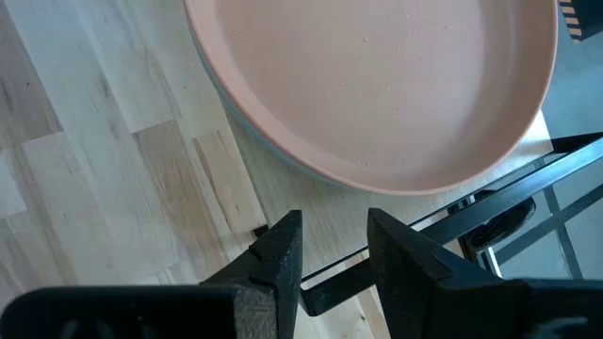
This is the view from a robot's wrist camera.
Give me the range from the camera to the point at [16, 224]. Report lengths in centimeters. 23.1
Give me the range from the camera to the point at [498, 100]. Report lengths in centimeters. 16.3
Give me the range from the camera to the point at [384, 286]. Report lengths in centimeters. 8.7
Give me the range from the camera to the point at [235, 236]. Report lengths in centimeters. 28.2
Give me the range from the camera to the point at [24, 203]. Report lengths in centimeters. 23.3
Give me the range from the camera to the point at [485, 232]. Report lengths in centimeters. 34.5
Between the point at [498, 100] and the point at [235, 236], how far is it? Report lengths in centimeters. 23.0
Give me the direct distance from the point at [119, 187] to the point at [485, 232]. Report lengths in centimeters. 37.5
